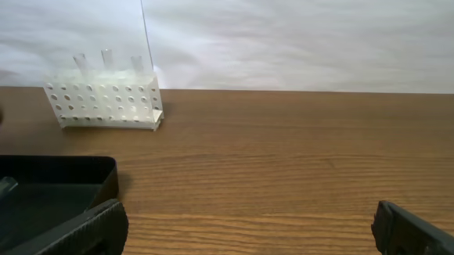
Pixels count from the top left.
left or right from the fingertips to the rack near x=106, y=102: left
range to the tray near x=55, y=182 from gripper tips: 0.35 m
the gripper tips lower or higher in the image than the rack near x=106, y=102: lower
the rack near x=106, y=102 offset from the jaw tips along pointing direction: 0.32 m
